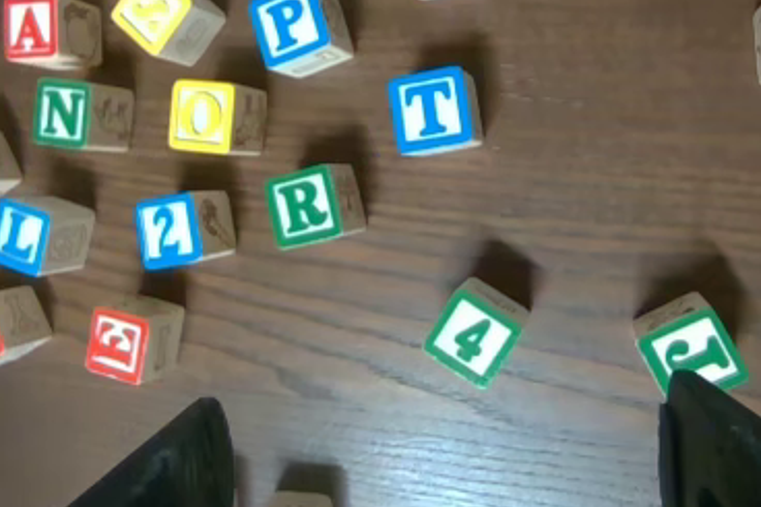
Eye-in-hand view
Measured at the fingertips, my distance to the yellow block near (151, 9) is 256 mm.
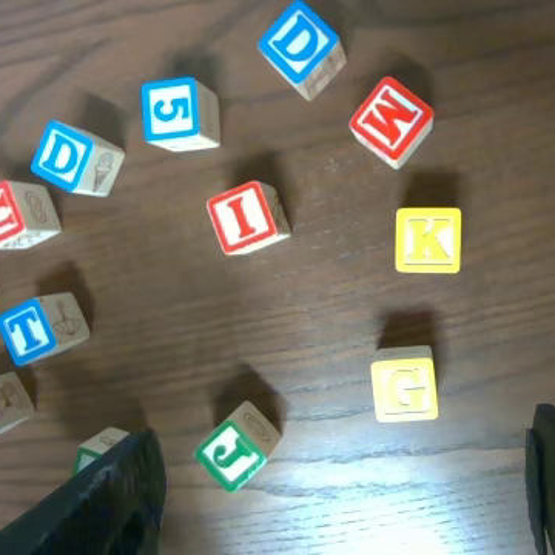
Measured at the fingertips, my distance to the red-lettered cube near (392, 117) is 180 mm.
